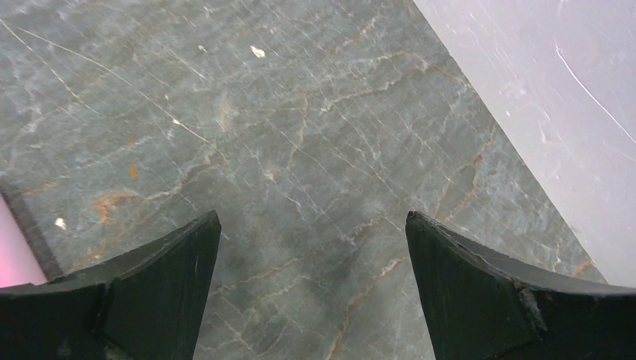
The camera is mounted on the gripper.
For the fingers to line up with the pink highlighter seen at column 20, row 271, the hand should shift 12 cm to the left.
